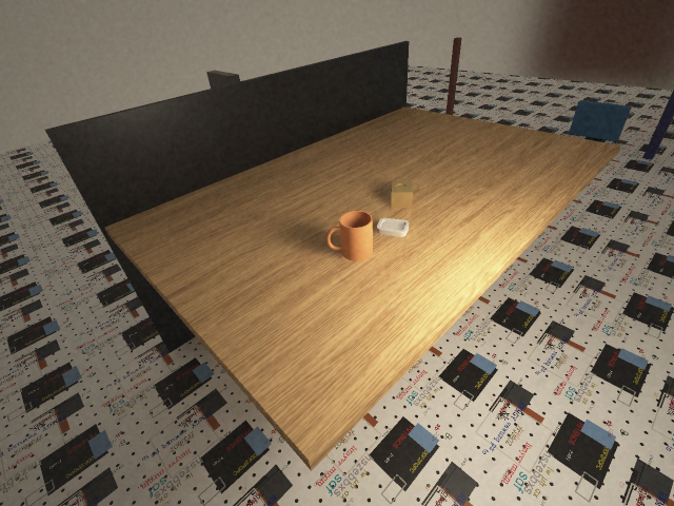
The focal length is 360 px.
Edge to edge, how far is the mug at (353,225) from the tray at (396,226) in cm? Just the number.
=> 5.7
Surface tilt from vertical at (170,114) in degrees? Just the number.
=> 0
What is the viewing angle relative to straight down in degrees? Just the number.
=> 53
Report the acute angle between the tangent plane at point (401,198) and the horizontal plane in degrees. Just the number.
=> 90
